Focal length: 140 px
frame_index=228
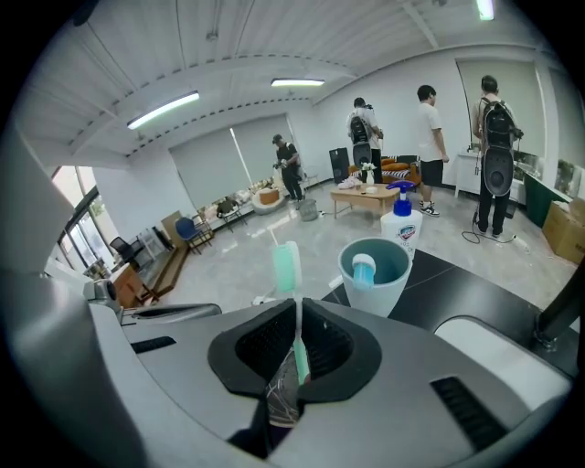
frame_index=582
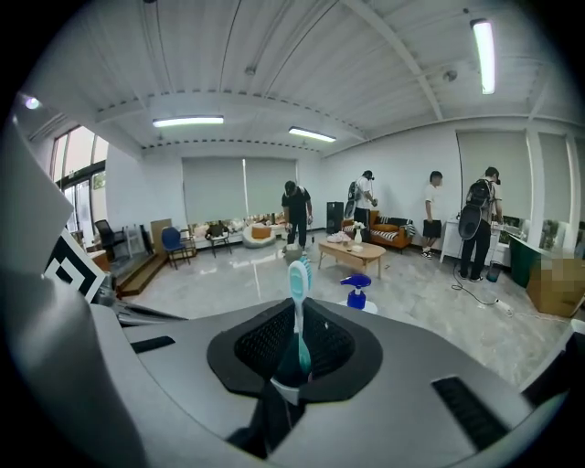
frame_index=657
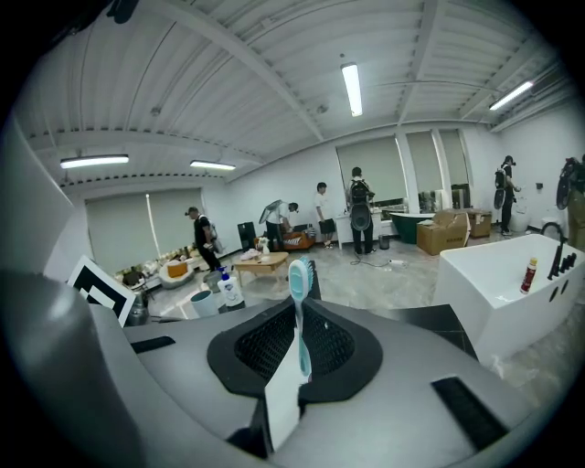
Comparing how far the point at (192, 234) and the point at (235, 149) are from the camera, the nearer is the point at (235, 149).
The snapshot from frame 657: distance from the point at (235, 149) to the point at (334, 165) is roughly 8.1 ft
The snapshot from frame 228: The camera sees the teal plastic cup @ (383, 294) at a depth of 0.4 ft.
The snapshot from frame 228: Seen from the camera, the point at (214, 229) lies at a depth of 11.1 ft.
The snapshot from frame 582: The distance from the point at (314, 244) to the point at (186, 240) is 10.3 ft.
